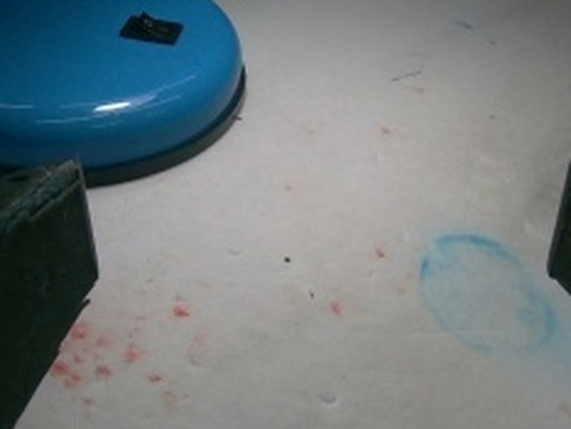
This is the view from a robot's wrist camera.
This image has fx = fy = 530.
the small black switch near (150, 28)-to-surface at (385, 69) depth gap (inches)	2.3
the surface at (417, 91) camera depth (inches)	10.2
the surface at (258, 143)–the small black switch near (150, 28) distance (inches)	2.4
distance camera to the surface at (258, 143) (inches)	8.3
